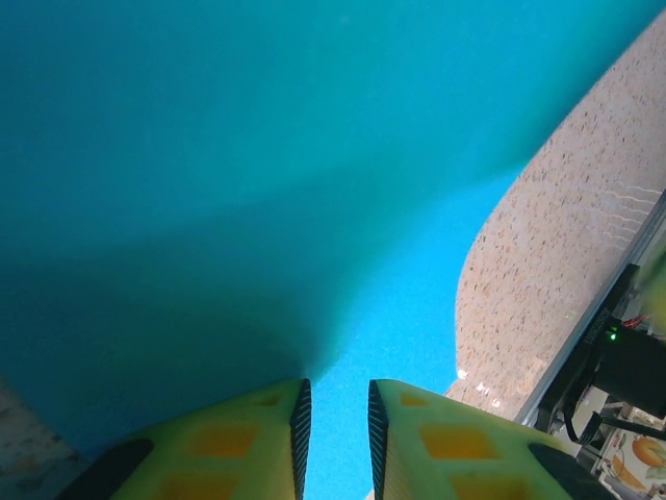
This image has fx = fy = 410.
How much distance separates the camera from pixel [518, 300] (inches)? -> About 7.4 inches
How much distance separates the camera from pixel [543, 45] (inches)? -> About 4.6 inches
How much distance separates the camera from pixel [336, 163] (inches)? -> About 2.9 inches
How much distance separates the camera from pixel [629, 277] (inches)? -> About 15.7 inches
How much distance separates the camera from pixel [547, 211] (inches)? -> About 6.9 inches
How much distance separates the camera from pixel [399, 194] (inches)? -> About 3.6 inches
